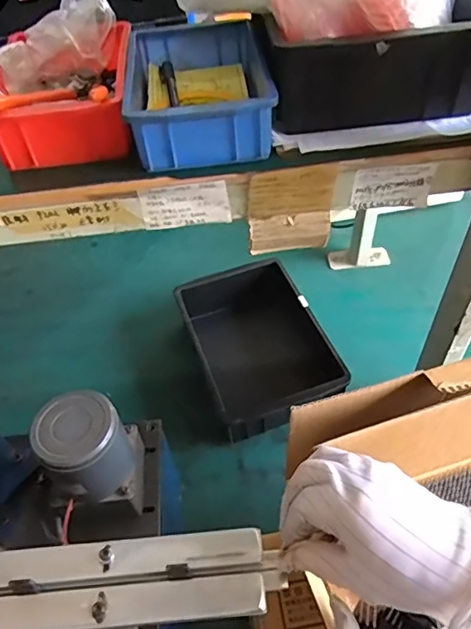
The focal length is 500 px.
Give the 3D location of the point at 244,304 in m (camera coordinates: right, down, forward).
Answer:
(0.016, -0.017, 0.904)

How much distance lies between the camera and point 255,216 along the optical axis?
19.81 inches

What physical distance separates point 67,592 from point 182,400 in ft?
1.564

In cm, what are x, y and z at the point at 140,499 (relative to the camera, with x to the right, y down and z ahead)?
(-9.9, 19.3, 52.4)

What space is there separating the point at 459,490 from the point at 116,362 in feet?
1.894

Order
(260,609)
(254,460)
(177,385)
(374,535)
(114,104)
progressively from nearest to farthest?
(374,535)
(260,609)
(114,104)
(254,460)
(177,385)

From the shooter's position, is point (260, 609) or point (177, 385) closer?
point (260, 609)

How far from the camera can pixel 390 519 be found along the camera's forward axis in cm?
30.2

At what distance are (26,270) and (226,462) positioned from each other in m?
0.618

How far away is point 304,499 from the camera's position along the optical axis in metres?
0.336

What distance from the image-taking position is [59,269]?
3.497ft

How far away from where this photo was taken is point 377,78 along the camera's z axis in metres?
0.449

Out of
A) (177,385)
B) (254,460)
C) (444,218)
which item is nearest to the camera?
(254,460)

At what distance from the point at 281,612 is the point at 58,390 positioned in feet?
1.695

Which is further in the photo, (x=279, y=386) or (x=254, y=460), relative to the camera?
(x=279, y=386)

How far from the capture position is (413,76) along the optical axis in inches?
17.58

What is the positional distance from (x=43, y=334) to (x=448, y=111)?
0.733 meters

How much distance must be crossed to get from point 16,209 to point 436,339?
0.519 meters

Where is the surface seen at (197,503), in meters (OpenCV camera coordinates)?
(-0.053, 0.265, 0.706)

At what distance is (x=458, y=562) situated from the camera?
0.955 ft

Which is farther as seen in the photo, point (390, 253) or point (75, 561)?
point (390, 253)

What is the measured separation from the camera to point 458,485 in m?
0.505

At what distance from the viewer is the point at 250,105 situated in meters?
0.422
